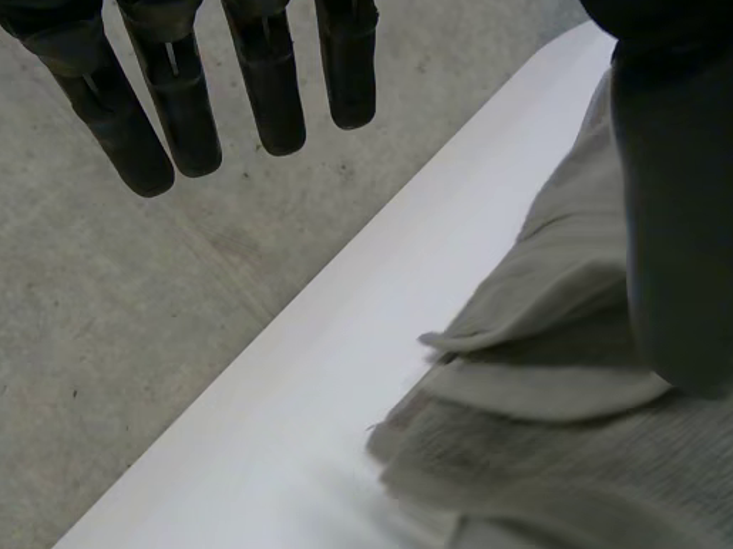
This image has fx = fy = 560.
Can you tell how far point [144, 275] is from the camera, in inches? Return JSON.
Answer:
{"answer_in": 24.2}
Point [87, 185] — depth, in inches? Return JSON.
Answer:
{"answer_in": 23.2}
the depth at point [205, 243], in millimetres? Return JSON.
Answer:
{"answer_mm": 650}
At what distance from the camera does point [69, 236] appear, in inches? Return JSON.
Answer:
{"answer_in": 22.8}
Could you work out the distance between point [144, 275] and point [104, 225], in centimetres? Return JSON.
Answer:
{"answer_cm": 6.7}
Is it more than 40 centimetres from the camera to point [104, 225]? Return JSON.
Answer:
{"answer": true}
